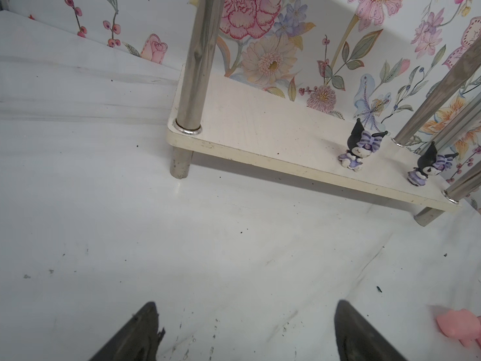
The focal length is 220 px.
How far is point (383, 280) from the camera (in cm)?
28.9
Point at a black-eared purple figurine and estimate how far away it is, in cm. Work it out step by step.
Position in the image: (364, 142)
Edge pixels: (351, 168), (369, 132)
Apparent span = sqrt((369 - 351)^2 + (168 - 132)^2) = 40 px
Physical span: about 5.2 cm
Depth = focal length * physical span / apparent span = 220 * 5.2 / 40 = 28.6 cm
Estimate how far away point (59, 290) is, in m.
0.160
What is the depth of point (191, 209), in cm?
25.1
